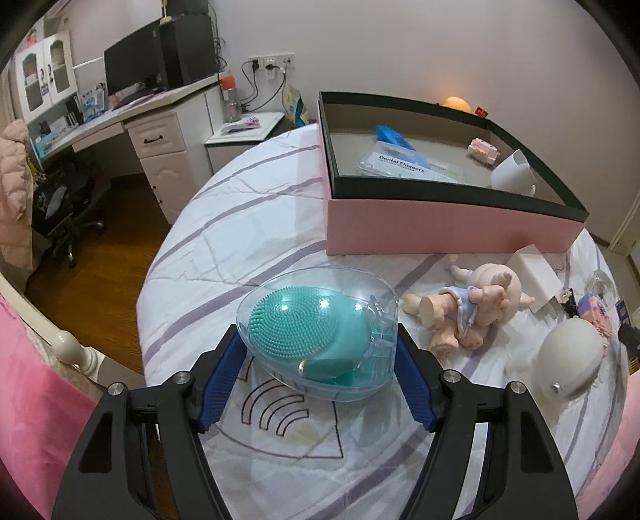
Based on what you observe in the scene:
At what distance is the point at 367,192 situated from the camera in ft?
0.42

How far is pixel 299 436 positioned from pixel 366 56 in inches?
53.88

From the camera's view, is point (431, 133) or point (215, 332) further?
point (431, 133)

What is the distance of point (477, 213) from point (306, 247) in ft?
0.39

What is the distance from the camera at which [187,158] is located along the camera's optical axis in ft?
2.89

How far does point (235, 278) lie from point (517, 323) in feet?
0.65

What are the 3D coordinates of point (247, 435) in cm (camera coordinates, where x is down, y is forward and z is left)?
(8.1, 9.3, 3.2)

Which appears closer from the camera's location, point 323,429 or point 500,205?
point 323,429

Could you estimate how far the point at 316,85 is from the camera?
1034mm

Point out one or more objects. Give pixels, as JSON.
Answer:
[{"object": "clear case", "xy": [320, 333]}]

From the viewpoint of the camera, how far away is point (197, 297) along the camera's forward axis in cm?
14.0

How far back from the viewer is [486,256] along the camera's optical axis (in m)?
0.16

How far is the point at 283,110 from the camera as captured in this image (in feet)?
3.80

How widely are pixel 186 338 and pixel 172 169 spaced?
108.2 centimetres

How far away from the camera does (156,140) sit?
0.79 m

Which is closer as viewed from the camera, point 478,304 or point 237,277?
point 478,304

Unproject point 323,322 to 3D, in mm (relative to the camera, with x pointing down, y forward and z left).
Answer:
(22, 92, -4)

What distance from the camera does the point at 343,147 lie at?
0.26m
